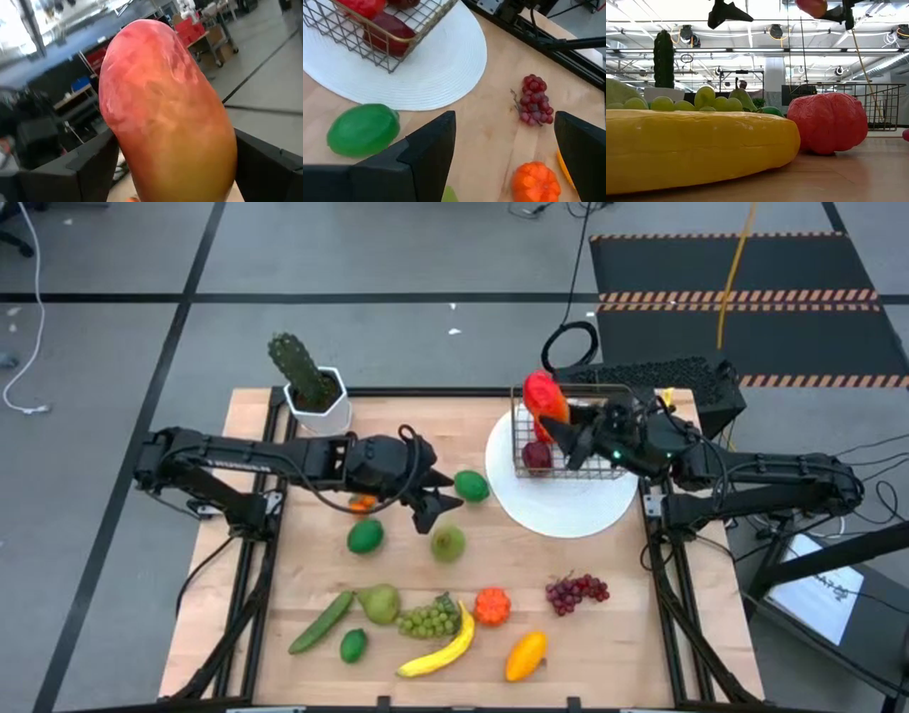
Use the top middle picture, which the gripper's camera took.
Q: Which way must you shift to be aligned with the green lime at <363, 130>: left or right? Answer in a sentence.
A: From the hand's current position, the green lime at <363, 130> is to the left.
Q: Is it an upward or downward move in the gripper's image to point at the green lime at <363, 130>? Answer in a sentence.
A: In image space, the end effector points at the green lime at <363, 130> after moving down.
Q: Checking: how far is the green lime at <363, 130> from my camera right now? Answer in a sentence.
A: The green lime at <363, 130> appears at a camera distance of 26.1 centimetres.
